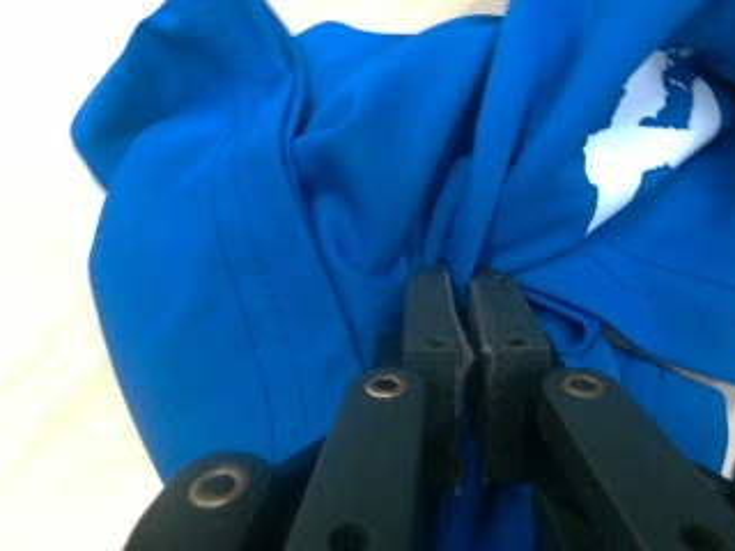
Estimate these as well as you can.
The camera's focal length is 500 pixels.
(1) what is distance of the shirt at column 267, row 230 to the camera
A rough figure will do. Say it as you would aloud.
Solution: ninety-eight millimetres
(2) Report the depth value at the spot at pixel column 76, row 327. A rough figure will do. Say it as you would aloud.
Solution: one hundred twenty-two millimetres
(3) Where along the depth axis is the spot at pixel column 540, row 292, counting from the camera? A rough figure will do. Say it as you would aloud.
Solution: one hundred two millimetres
